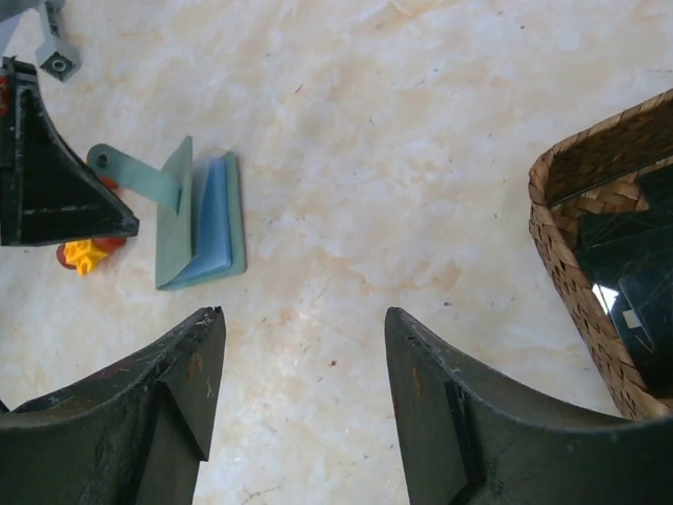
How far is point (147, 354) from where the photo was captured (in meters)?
0.099

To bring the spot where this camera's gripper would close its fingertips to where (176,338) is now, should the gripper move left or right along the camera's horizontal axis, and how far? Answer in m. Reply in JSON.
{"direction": "left", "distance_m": 0.028}

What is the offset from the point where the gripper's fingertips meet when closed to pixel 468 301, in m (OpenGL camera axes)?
(0.090, -0.008, -0.125)

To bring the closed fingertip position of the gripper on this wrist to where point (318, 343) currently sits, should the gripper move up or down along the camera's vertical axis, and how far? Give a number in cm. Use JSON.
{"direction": "down", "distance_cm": 4.0}

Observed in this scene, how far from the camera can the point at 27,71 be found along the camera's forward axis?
25.5cm

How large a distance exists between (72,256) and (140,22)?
0.889 ft

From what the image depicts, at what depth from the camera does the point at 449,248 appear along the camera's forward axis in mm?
286

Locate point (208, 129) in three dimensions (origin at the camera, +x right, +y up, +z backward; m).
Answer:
(-0.114, 0.109, -0.399)

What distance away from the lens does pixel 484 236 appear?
0.280 metres

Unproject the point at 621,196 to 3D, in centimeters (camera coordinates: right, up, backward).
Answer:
(15.5, 3.1, -25.4)

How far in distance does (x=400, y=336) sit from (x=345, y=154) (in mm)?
228

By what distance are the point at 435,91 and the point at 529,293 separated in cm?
15.1

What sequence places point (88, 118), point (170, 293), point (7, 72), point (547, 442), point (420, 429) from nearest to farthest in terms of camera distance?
point (547, 442) < point (420, 429) < point (7, 72) < point (170, 293) < point (88, 118)

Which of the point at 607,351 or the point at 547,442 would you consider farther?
the point at 607,351

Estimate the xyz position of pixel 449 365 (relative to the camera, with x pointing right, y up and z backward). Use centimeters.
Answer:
(2.4, -2.4, -9.6)

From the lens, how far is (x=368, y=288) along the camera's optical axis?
0.988 ft

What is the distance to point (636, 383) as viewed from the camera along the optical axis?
165 mm

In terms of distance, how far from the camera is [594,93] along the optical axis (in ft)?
0.903

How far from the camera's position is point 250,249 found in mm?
347

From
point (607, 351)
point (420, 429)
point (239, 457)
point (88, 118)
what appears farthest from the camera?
point (88, 118)

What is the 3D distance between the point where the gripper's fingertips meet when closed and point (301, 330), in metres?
0.168

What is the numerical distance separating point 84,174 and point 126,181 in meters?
0.036

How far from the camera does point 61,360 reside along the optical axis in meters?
0.401

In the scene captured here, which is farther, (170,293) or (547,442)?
(170,293)

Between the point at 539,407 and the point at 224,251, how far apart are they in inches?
11.42

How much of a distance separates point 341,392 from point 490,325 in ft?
0.331

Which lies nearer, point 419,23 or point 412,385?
point 412,385
